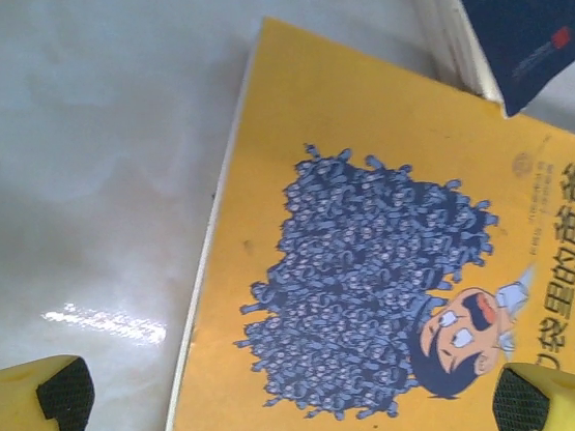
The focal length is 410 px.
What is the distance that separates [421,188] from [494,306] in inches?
2.38

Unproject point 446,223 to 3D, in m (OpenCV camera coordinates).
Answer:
(0.055, 0.003, 0.142)

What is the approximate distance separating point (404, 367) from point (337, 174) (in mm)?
77

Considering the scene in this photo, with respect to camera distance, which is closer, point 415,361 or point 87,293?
point 87,293

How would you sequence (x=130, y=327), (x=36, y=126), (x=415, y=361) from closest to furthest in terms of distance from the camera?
(x=36, y=126) → (x=130, y=327) → (x=415, y=361)

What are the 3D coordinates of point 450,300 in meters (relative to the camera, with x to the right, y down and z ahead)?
(0.060, 0.032, 0.149)

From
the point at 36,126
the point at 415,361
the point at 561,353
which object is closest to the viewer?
the point at 36,126

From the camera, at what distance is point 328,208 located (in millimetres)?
127

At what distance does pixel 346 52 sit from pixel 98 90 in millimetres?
69

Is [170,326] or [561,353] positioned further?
[561,353]

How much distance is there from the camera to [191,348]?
12.3 cm

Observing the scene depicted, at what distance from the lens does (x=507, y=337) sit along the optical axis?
161 mm

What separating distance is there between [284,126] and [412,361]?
0.318 ft

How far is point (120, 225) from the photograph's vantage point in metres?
0.119

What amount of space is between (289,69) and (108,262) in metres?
0.077

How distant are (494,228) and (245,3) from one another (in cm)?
11.4

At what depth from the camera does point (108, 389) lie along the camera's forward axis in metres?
0.130

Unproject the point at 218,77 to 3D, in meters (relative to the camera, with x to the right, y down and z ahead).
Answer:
(-0.020, -0.040, 0.119)

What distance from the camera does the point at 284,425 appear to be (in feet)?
0.449

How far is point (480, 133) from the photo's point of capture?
0.139 meters

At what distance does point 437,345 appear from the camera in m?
0.150

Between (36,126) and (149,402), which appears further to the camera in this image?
(149,402)

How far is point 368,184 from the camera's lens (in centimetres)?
13.0
